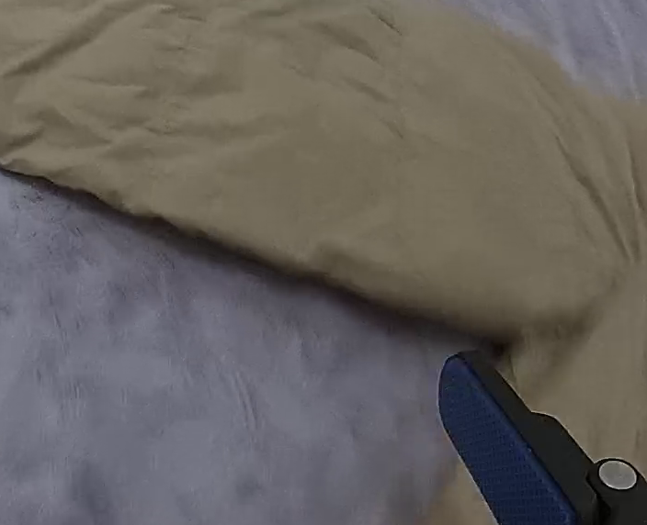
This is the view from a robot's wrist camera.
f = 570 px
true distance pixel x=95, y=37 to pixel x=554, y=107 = 0.219 m
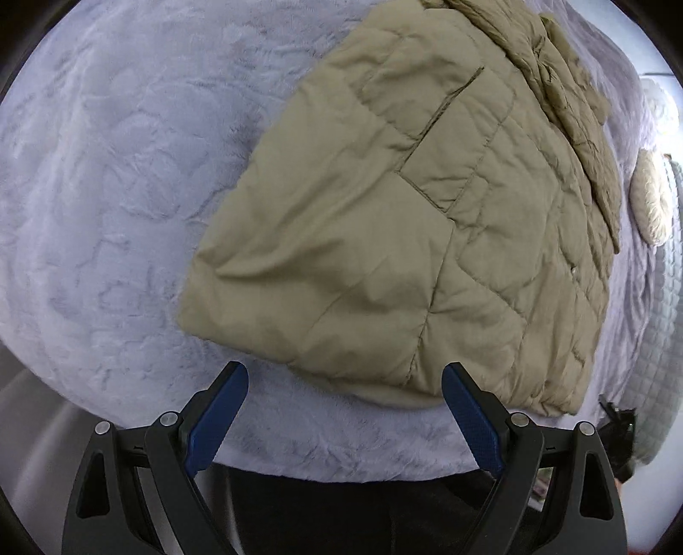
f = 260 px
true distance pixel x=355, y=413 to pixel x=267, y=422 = 0.055 m
